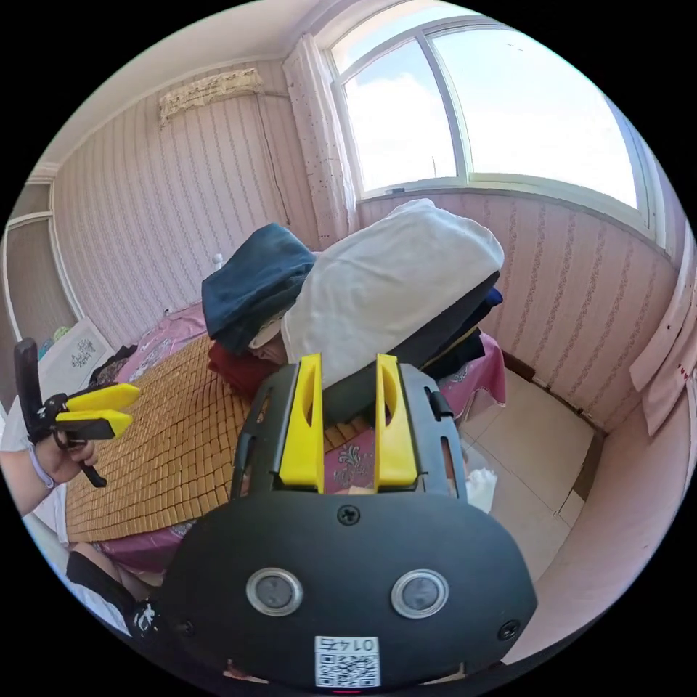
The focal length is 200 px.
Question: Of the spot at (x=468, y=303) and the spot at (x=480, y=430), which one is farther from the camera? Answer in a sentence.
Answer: My answer is the spot at (x=480, y=430).

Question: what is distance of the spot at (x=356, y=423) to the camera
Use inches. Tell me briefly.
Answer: Roughly 14.5 inches from the viewpoint.

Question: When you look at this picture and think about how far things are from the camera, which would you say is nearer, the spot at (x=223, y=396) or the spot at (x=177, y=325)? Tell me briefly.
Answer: Looks like the spot at (x=223, y=396).

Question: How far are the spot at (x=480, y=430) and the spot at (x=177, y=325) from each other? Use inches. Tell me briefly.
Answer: About 78.1 inches.

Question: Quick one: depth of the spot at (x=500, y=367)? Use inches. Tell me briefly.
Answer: About 20.4 inches.

